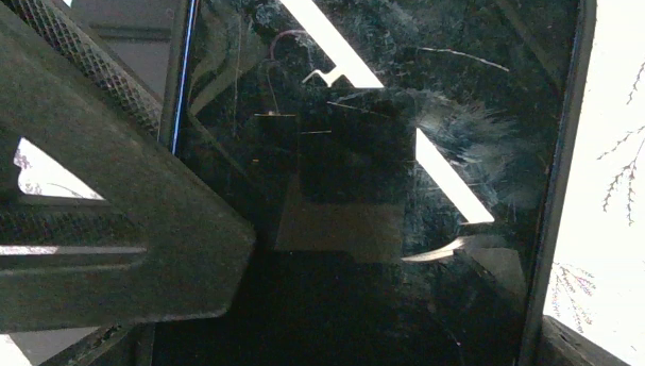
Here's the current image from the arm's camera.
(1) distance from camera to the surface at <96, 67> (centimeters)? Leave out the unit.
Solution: 10.4
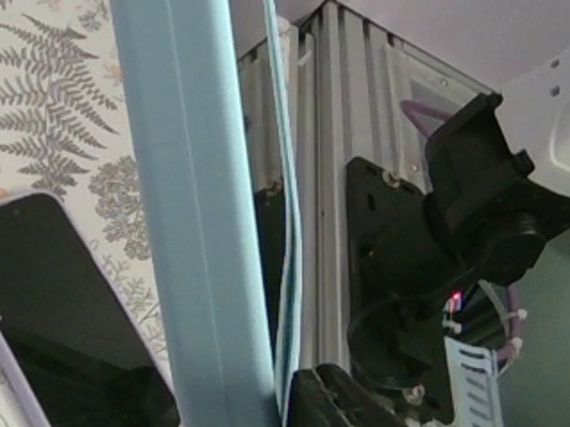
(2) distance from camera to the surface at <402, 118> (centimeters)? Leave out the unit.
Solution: 71.4
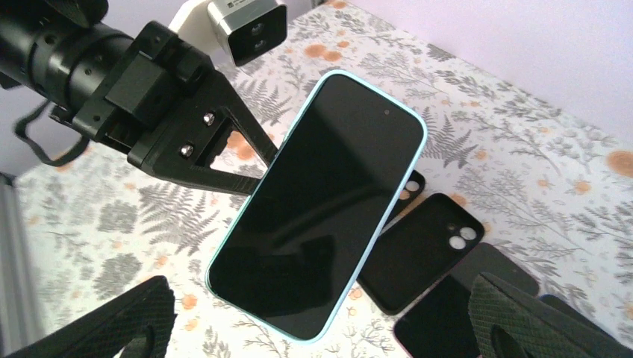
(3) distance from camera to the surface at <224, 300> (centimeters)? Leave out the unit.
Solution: 16.7
